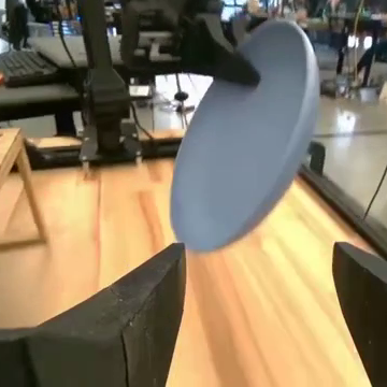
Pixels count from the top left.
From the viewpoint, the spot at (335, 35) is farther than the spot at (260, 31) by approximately 170 in.
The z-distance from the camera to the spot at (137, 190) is 26 in.
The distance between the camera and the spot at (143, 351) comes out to 3 in.
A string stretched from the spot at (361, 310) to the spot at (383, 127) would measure 162 in.
